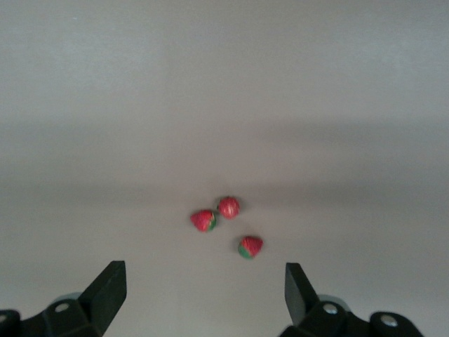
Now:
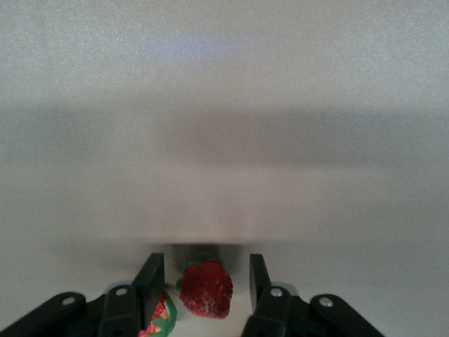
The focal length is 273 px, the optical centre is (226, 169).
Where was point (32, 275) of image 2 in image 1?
[156, 203]
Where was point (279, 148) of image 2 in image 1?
[257, 149]
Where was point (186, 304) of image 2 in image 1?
[221, 210]
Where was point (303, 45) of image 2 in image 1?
[264, 111]
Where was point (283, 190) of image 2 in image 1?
[259, 165]
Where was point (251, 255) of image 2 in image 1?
on the gripper
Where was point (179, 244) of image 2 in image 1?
[217, 189]
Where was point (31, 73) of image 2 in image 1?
[165, 123]
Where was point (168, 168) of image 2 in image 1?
[214, 157]
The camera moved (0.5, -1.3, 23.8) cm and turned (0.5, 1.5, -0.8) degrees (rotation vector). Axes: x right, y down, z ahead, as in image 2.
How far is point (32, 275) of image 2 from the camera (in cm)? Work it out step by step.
In image 1: (156, 203)
Lens distortion: small
With the camera's turn undone = (156, 203) rotated by (-0.5, -1.5, 0.8) degrees = (148, 205)
Shift in x = 148 - 32 = 116 px
Pixels from centre = 148 - 226 = -78 px
Depth = (focal length * move right - pixels from centre * move ahead) / shift = (273 * 0.5 - (-78) * 23.8) / 116 = (136.5 - (-1856.4)) / 116 = 1992.9 / 116 = 17.2 cm
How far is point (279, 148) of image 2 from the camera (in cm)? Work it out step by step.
In image 1: (257, 149)
Lens distortion: small
With the camera's turn undone = (257, 149) rotated by (-0.5, -1.5, 0.8) degrees = (250, 152)
Shift in x = 250 - 279 = -29 px
Pixels from centre = 250 - 226 = 24 px
Depth = (focal length * move right - pixels from centre * move ahead) / shift = (273 * 0.5 - 24 * 23.8) / (-29) = (136.5 - 571.2) / (-29) = -434.7 / (-29) = 15.0 cm
